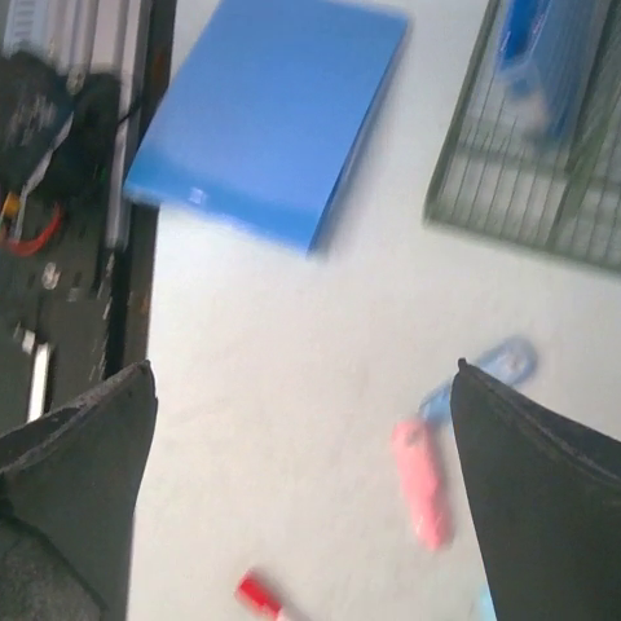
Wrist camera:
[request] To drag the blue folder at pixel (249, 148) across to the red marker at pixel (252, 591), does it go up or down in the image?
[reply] down
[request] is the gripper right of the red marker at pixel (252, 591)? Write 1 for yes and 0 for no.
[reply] 1
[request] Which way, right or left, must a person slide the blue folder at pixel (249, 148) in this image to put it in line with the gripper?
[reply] right
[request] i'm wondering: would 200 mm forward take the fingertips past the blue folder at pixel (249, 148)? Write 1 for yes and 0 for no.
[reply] 0
